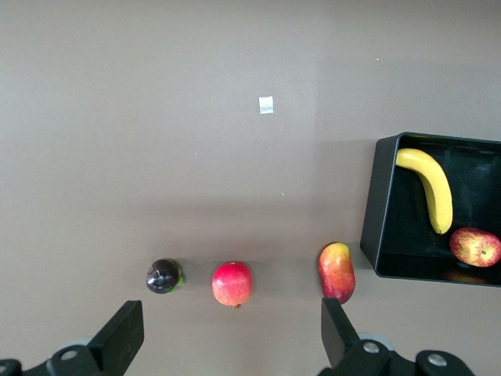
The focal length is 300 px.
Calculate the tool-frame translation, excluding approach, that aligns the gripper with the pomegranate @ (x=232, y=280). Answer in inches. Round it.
1 in left / 5 in down
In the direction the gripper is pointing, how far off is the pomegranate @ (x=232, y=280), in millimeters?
roughly 371 mm
